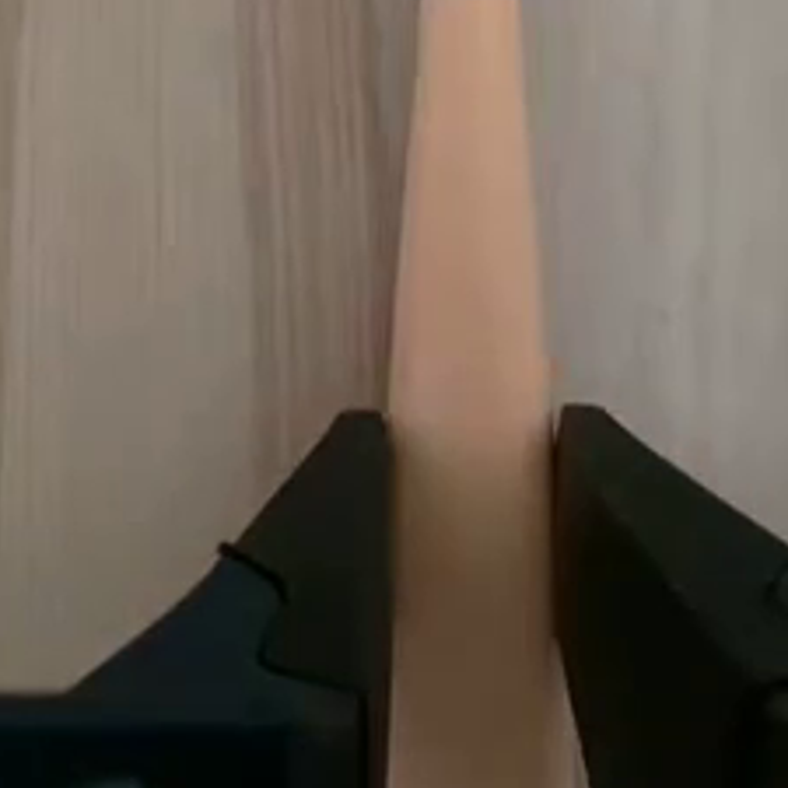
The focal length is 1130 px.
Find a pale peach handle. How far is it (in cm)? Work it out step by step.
Pixel: (481, 737)
Edge pixels: (394, 437), (548, 437)
Size in pixels = 548 − 394 = 154 px
Actual size ≈ 1.4 cm
Distance from the camera = focal length × actual size ÷ size in pixels = 1130 × 1.4 ÷ 154 = 10.3 cm
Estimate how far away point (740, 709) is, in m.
0.060
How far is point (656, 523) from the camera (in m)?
0.079
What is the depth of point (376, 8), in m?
0.112
